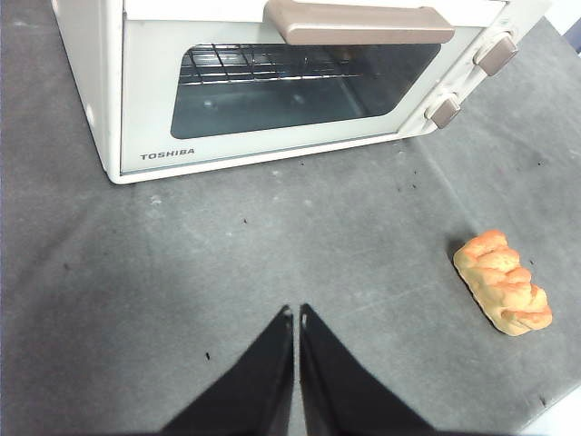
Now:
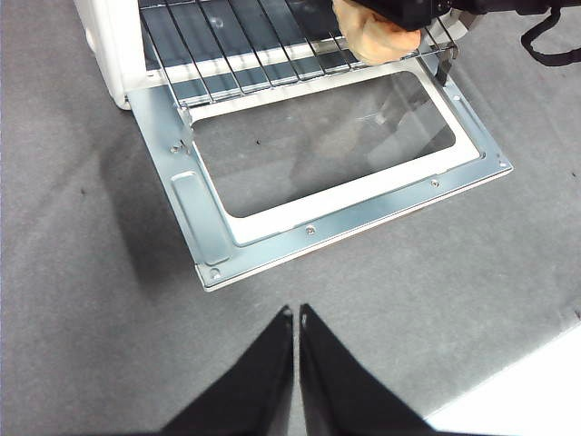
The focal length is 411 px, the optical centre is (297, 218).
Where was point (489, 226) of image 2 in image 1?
[460, 311]
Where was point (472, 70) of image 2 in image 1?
[440, 161]
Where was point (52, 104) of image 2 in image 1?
[39, 174]
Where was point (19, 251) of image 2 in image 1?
out of view
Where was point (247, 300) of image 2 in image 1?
hidden
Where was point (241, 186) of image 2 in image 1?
[228, 265]
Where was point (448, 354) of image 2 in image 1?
out of view
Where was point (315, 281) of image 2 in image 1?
hidden
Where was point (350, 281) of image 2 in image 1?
hidden
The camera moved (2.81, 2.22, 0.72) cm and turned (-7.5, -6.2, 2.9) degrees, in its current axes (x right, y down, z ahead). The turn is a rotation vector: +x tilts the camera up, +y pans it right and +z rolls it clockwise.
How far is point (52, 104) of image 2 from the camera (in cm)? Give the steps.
Match in image 1: (39, 174)
Lens distortion: small
With the camera's turn undone = (39, 174) rotated by (7.5, 6.2, -2.9) degrees = (90, 134)
Disparity in x = 90 − 52 = 38 px
Pixels from centre = 90 − 297 = -207 px
Depth = (focal length × move right − pixels from centre × move ahead) ÷ disparity = (411 × 2.81 − (-207) × 0.72) ÷ 38 = (1154.91 − (-149.04)) ÷ 38 = 1303.95 ÷ 38 = 34.3 cm
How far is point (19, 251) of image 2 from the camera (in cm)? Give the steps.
Match in image 1: out of view, so can't triangulate
Depth by eye ≈ 28.8 cm
